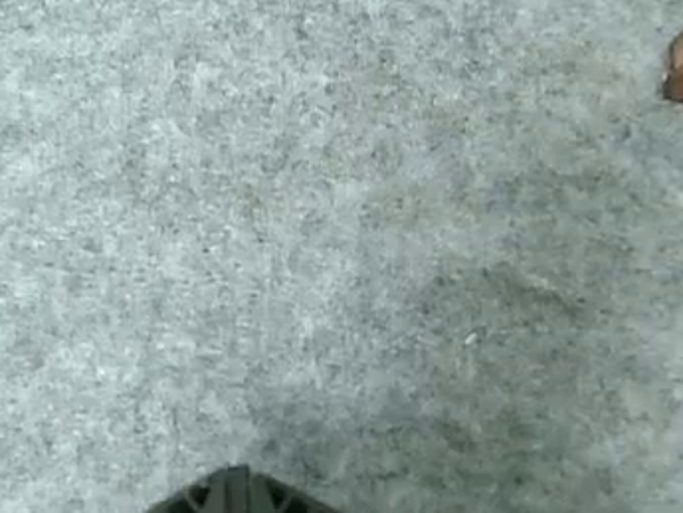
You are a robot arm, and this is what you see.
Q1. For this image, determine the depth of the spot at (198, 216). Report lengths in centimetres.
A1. 17.6 cm

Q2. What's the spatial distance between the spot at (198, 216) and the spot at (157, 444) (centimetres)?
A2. 4.6 cm

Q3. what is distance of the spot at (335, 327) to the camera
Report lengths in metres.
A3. 0.168 m

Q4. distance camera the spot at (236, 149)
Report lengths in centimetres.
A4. 18.2 cm

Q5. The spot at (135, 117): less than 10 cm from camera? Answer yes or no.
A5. no

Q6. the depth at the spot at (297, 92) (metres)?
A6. 0.187 m

